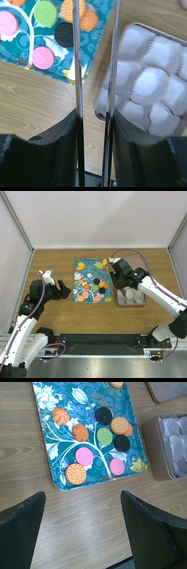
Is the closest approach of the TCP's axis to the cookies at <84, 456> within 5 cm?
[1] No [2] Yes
[1] No
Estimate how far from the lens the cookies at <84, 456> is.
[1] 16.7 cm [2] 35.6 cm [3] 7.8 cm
[2] 35.6 cm
